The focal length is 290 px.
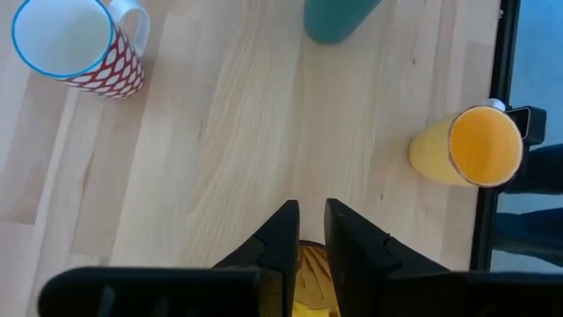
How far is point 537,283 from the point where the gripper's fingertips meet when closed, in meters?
0.078

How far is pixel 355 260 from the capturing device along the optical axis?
2.76 inches

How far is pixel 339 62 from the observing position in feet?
1.284

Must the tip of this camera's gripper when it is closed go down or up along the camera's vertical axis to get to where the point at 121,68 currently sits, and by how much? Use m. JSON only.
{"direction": "up", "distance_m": 0.115}

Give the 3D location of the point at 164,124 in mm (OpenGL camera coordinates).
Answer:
(-152, 46, -360)

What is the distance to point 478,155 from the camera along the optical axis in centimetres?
33.4

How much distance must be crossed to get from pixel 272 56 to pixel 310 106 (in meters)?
0.084

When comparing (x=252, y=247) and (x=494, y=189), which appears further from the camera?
(x=494, y=189)

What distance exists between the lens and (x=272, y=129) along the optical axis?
373mm

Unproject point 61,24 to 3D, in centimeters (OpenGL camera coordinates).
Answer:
(-21.2, 13.0, -26.8)

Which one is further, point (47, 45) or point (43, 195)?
point (43, 195)

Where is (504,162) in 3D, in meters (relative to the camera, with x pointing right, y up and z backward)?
(0.241, -0.001, -0.308)

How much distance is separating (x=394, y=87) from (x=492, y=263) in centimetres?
28.6

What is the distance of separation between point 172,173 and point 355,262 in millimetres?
328

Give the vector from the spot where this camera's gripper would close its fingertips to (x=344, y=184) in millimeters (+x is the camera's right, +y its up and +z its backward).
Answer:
(71, -12, -273)

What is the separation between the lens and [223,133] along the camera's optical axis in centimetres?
36.7

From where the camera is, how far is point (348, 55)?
39.4cm

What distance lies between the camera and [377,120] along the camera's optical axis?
39.3 cm

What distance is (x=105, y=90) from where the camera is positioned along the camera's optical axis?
0.302 meters

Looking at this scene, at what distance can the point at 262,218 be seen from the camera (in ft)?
1.206

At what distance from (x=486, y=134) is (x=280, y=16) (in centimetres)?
29.3

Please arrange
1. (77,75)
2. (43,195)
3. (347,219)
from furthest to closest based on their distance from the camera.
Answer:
1. (43,195)
2. (77,75)
3. (347,219)

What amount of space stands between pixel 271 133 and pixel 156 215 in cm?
17.7

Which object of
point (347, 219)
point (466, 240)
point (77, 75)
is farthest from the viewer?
point (466, 240)

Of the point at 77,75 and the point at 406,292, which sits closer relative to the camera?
the point at 406,292

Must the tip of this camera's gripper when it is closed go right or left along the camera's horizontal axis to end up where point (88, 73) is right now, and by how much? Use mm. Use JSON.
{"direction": "left", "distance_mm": 189}

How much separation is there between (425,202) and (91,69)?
422 millimetres
